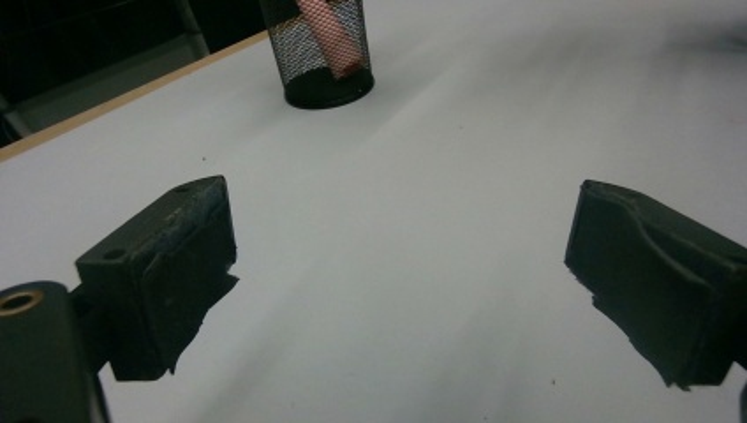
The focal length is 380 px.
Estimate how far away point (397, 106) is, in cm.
31.4
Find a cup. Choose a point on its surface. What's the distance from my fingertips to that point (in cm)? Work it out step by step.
Where the fingertips would meet: at (407, 218), depth ≈ 11.2 cm
Cup: at (321, 53), depth ≈ 30.3 cm
Ahead = object depth - fingertip depth = 30.3 - 11.2 = 19.1 cm
Right of the fingertips ≈ -5.1 cm
Down from the fingertips ≈ -12.8 cm
Distance = √(ahead² + right² + down²) = √(19.1² + (-5.1)² + (-12.8)²) = 23.6 cm
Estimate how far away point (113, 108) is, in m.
0.406
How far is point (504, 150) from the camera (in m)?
0.247
